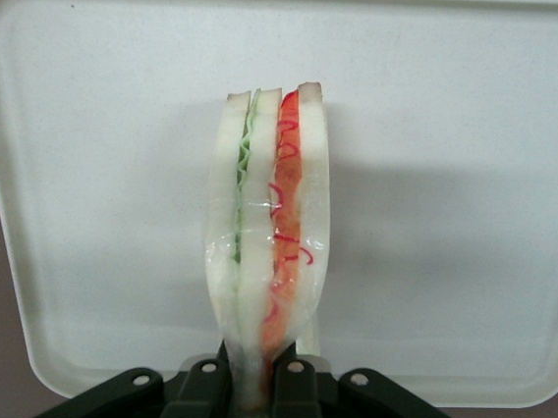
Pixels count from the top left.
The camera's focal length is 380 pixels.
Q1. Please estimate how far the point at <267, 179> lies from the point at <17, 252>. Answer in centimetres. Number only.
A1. 20.1

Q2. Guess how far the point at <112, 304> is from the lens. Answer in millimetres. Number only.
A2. 263

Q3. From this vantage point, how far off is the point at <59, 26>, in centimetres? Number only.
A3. 21.5

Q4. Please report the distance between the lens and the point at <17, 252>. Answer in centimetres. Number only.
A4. 25.2

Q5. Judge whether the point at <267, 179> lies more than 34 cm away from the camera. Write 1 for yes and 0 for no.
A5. 0

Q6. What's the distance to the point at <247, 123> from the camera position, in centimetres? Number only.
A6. 16.2

